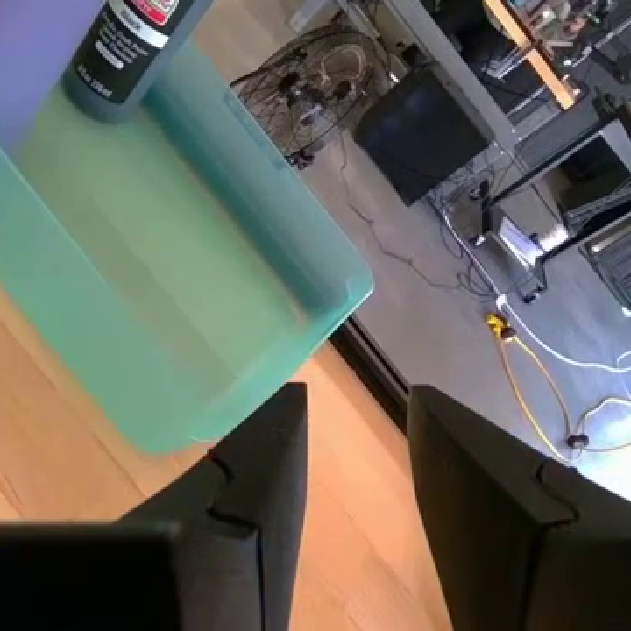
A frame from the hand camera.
Are both of these false from the camera's view: 'the purple bottle seen at <7, 41> is left of the gripper' and 'the gripper is right of the purple bottle seen at <7, 41>'?
no

With the camera held level facing north, which way from centre lies the purple bottle seen at <7, 41>, west or east?
west

